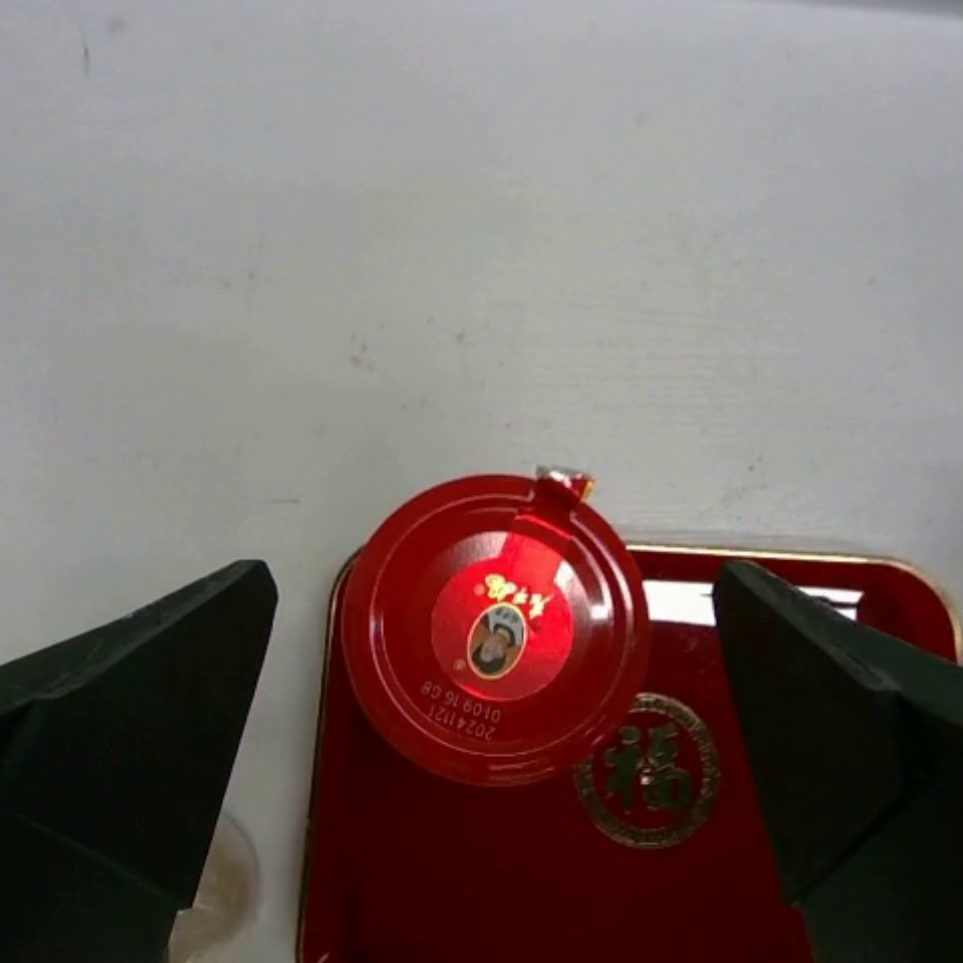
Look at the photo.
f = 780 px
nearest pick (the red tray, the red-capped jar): red-capped jar
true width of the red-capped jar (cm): 6
